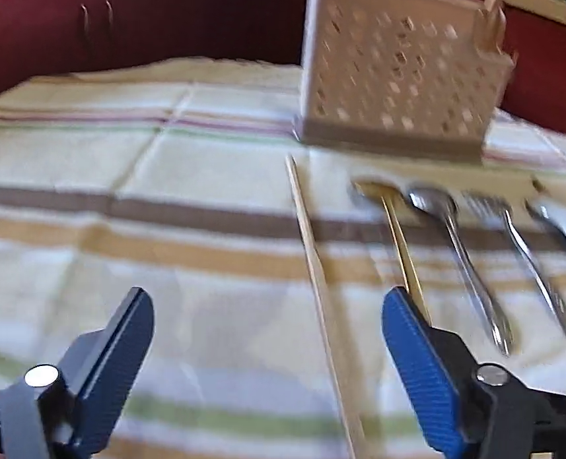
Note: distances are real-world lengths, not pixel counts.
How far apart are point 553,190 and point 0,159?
50.8cm

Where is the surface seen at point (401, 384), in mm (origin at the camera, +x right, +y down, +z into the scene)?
(54, 72, 172)

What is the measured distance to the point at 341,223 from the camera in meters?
0.262

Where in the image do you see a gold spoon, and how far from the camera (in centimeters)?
(392, 228), 25.9 centimeters

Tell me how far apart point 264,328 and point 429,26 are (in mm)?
252

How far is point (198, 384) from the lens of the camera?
0.537 feet

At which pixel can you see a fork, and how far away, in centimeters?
(553, 300), 21.5 centimeters

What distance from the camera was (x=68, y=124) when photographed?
34.1 centimetres

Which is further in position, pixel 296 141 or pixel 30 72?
pixel 30 72

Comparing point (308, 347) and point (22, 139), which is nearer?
point (308, 347)

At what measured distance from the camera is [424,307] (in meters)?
0.208

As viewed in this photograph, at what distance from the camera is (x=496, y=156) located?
376 mm

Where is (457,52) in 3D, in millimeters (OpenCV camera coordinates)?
(143, -140, 286)

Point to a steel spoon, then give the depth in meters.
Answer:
(457, 258), 0.244 meters

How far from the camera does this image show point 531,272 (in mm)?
239

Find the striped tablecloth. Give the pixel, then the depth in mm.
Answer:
(18, 242), 213 mm

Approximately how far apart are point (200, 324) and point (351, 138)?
0.219 meters

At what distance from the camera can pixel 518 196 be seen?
0.316m

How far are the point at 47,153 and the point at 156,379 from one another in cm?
23.5

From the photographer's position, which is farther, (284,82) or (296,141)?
(284,82)

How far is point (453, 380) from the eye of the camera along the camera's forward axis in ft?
0.249
